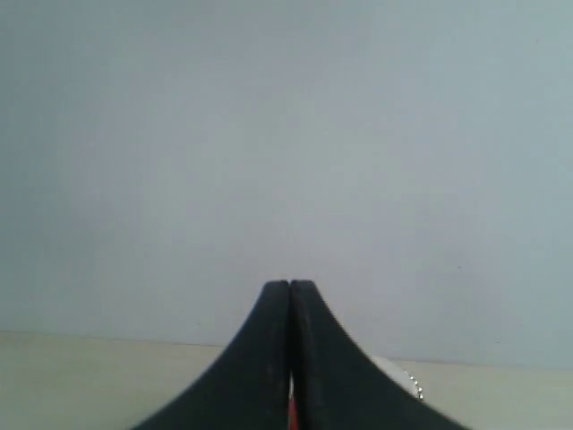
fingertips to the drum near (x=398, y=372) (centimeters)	40.0
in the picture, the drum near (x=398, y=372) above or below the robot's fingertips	below
